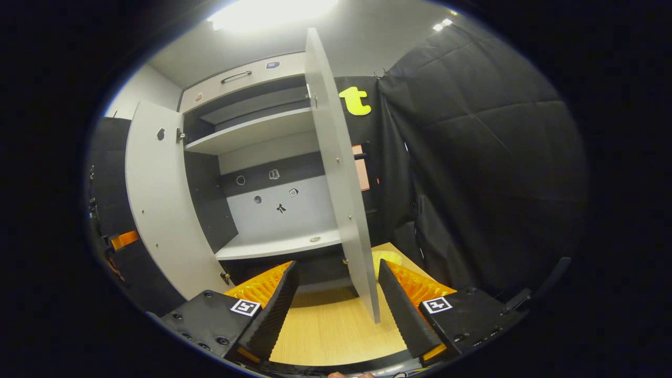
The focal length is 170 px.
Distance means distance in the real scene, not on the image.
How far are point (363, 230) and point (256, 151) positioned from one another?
680mm

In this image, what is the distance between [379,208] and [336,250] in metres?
0.461

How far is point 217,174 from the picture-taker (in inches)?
25.11

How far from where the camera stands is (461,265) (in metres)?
0.744

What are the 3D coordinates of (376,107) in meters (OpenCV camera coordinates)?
(0.284, -0.702, 1.053)

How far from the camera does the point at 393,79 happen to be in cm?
84.5

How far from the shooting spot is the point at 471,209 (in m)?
0.644

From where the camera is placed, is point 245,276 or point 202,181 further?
point 245,276

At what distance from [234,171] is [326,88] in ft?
2.252

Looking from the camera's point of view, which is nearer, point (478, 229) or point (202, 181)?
point (202, 181)

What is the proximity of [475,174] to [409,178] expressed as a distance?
51.8cm

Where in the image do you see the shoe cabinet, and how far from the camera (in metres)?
(273, 157), 0.712 metres

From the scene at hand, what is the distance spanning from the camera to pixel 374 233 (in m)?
1.122

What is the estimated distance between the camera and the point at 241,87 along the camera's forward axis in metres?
0.372

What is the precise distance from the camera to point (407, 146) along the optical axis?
1010 mm

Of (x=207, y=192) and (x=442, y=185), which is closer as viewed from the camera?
(x=207, y=192)

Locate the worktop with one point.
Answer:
(336, 336)

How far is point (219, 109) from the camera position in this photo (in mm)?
464

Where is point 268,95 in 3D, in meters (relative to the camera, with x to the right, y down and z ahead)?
(-0.258, -0.417, 0.497)
